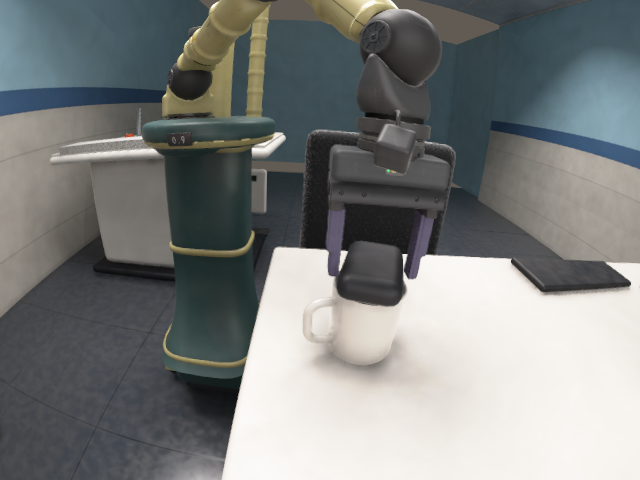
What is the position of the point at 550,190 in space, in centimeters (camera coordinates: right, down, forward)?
(269.4, -57.9, 275.7)

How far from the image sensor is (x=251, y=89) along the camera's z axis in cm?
75.1

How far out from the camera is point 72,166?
70.09 inches

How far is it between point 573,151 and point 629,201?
3.070ft

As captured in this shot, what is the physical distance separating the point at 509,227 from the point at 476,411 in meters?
3.808

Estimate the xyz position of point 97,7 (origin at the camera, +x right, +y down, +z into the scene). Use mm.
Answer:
(-1888, -1973, 1488)

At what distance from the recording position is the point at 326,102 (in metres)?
5.544

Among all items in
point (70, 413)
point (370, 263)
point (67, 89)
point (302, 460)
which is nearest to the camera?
point (302, 460)

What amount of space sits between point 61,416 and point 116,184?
1326 millimetres

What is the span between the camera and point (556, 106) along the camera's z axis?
98.24 inches

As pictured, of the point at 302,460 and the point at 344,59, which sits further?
the point at 344,59

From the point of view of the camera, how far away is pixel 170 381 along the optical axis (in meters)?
1.065

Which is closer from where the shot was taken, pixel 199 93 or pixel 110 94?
pixel 199 93

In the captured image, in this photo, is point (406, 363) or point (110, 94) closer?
point (406, 363)

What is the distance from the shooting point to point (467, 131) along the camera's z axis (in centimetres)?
495.0

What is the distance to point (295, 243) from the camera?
95.58 inches

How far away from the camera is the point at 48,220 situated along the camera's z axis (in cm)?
156.8

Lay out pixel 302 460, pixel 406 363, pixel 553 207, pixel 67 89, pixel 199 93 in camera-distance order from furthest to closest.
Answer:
1. pixel 553 207
2. pixel 67 89
3. pixel 199 93
4. pixel 406 363
5. pixel 302 460

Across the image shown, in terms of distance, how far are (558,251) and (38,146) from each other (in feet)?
15.906

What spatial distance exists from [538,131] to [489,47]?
2178 millimetres

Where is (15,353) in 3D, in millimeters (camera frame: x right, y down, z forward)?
(-1594, 594, 904)

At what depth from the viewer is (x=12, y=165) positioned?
1.146 meters

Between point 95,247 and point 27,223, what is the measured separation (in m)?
0.726
